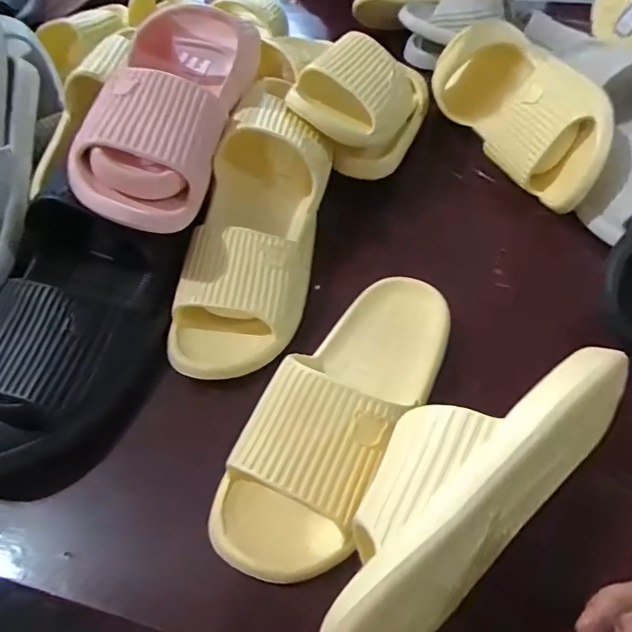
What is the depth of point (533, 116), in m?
0.485
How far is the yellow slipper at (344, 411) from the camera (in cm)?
34.1
